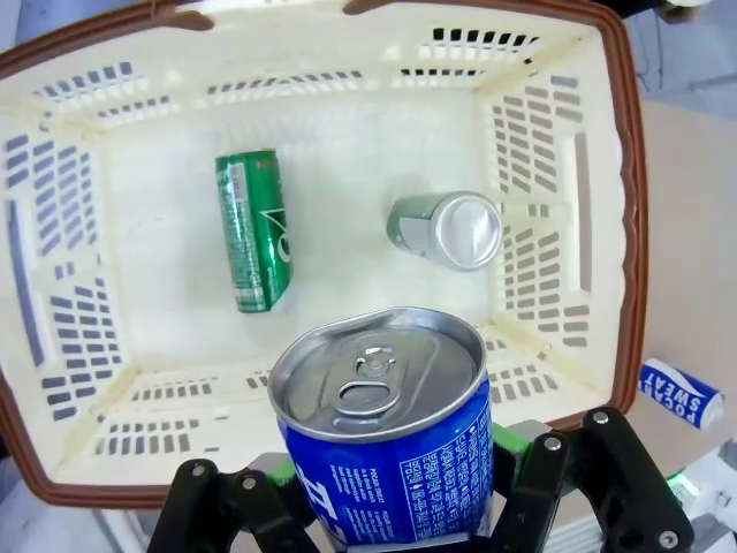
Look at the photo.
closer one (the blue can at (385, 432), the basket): the blue can
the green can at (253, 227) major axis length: 13 cm
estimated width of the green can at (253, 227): 5 cm
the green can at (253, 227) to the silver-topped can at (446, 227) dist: 15 cm
